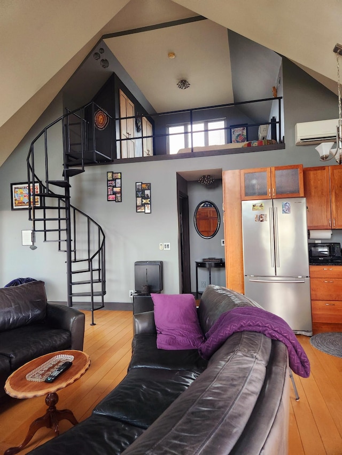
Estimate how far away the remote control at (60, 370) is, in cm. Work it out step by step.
Opposite edges: (46, 382), (71, 361)
Real size across the view ≈ 21.7 cm
Size in the image = √((71 − 46)² + (382 − 361)²) = 33 px
Focal length ≈ 270 px
Depth = focal length × real size ÷ size in the image = 270 × 21.7 ÷ 33 = 177.5 cm
